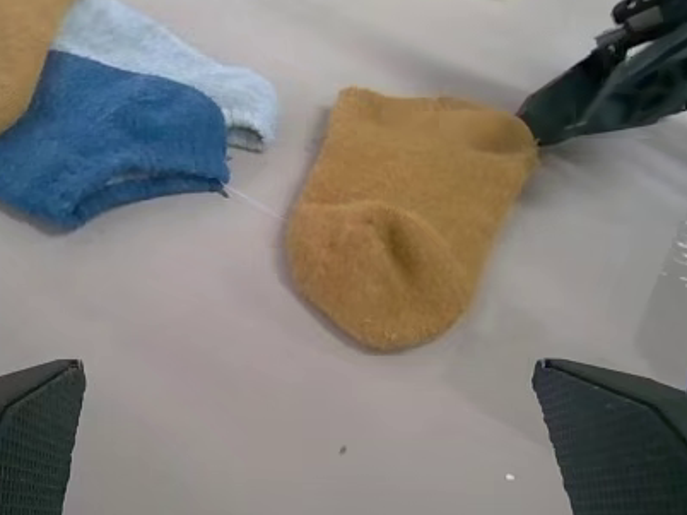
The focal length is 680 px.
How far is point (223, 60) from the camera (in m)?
0.312
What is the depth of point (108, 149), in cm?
22.9
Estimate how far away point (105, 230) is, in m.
0.223
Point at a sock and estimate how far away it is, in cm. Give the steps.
Pixel: (416, 180)
Endpoints: (314, 170), (488, 254)
Size in the image = √((488 − 314)² + (254 − 170)²) = 193 px
Actual size ≈ 7.1 cm
Distance from the camera = focal length × actual size ÷ size in the image = 680 × 7.1 ÷ 193 = 25.0 cm
